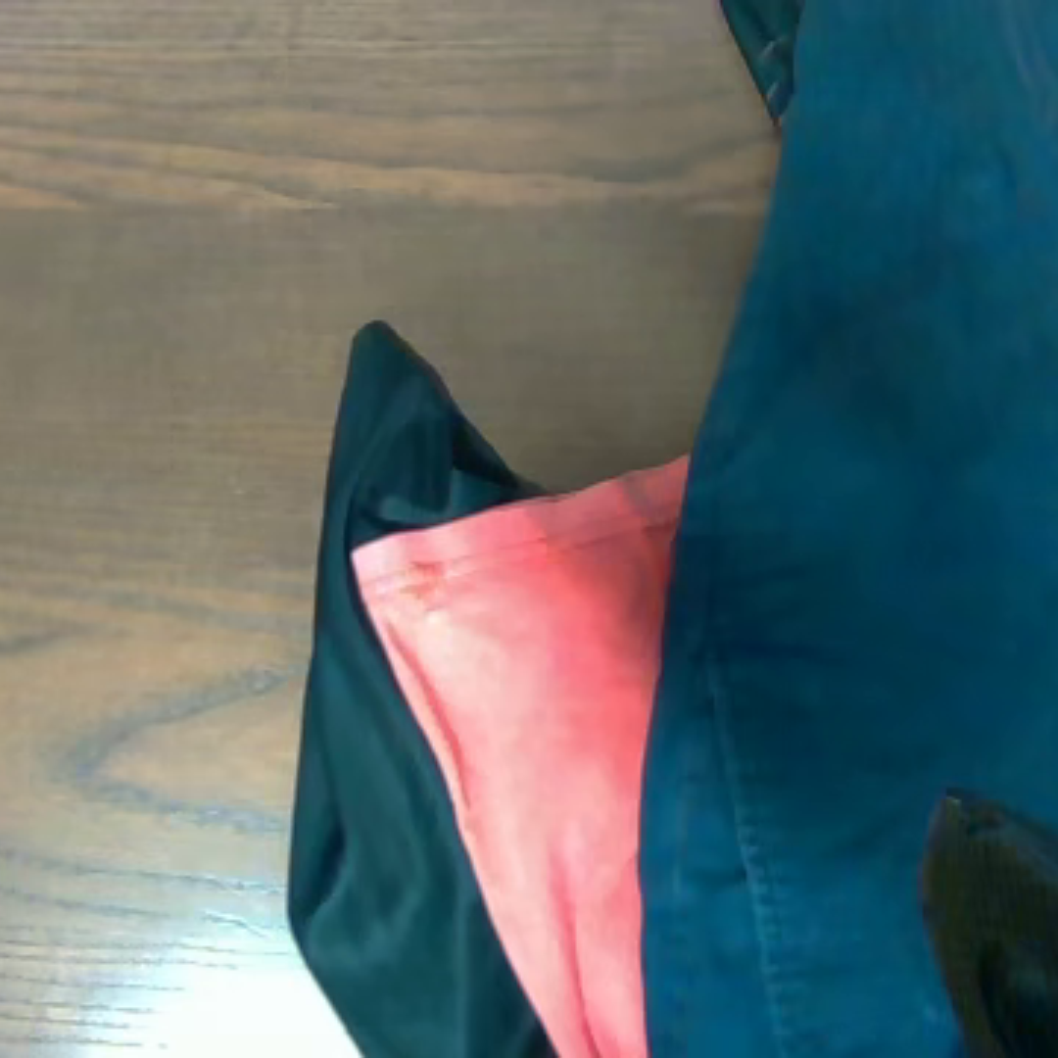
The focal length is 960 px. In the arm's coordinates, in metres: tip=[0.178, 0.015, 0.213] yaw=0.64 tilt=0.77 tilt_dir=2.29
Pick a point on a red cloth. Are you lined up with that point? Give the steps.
Red cloth: pixel (512, 692)
Where the gripper would land, going straight down: (494, 868)
Error right in the picture ~ 0.006 m
Error up in the picture ~ 0.054 m
Picture right, in the arm's axes = (cos(yaw), sin(yaw)) = (cos(0.64), sin(0.64)) = (0.802, 0.597)
Picture up, in the arm's axes = (-sin(yaw), cos(yaw)) = (-0.597, 0.802)
Move = error right * picture right + error up * picture up = 0.006 * (0.802, 0.597) + 0.054 * (-0.597, 0.802) = (-0.027, 0.047) m
New position = tip + move = (0.178, 0.015) + (-0.027, 0.047) = (0.151, 0.062) m
Distance to move = sqrt((-0.027)**2 + 0.047**2) = 0.054 m
Lined up (within 0.02 m)? 0.054 >= 0.02, so no
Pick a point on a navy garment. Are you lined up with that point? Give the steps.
Navy garment: pixel (983, 468)
Where the gripper would land, going straight down: (494, 868)
Error right in the picture ~ 0.145 m
Error up in the picture ~ 0.111 m
Picture right, in the arm's axes = (cos(yaw), sin(yaw)) = (cos(0.64), sin(0.64)) = (0.802, 0.597)
Picture up, in the arm's axes = (-sin(yaw), cos(yaw)) = (-0.597, 0.802)
Move = error right * picture right + error up * picture up = 0.145 * (0.802, 0.597) + 0.111 * (-0.597, 0.802) = (0.050, 0.176) m
New position = tip + move = (0.178, 0.015) + (0.050, 0.176) = (0.228, 0.191) m
Distance to move = sqrt(0.050**2 + 0.176**2) = 0.183 m
Lined up (within 0.02 m)? 0.183 >= 0.02, so no
